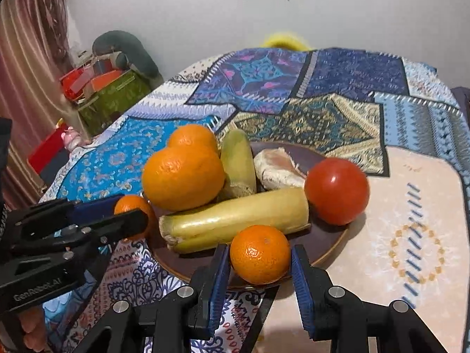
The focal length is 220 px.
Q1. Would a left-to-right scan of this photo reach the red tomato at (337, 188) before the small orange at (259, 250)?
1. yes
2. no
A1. 2

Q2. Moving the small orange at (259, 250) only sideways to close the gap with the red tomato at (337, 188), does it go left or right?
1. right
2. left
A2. 1

